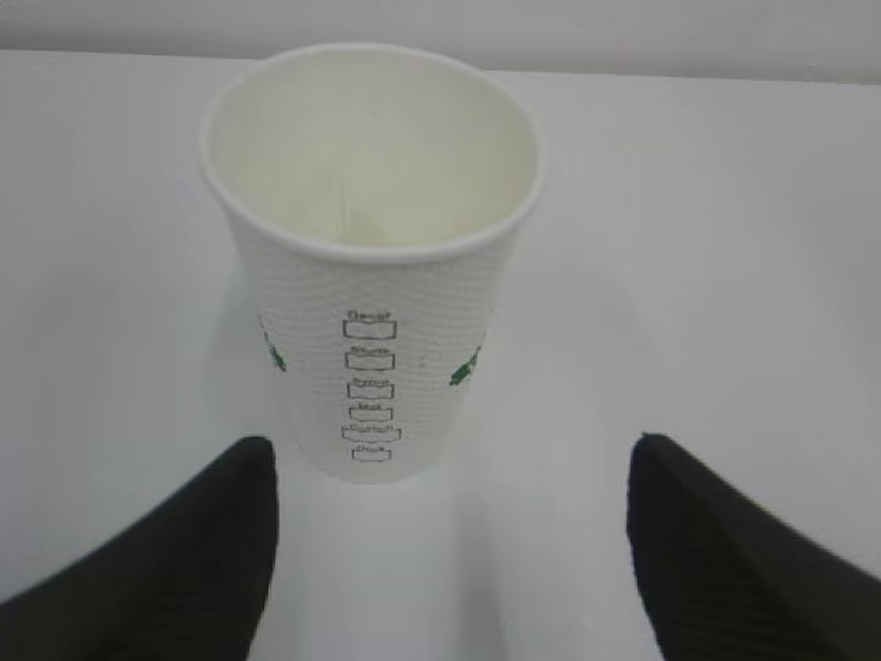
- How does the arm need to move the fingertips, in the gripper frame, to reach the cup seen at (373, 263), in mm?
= left: 16, then up: 33, then forward: 27
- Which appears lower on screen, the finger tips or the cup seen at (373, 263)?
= the finger tips
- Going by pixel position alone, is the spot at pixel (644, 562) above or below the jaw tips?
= below
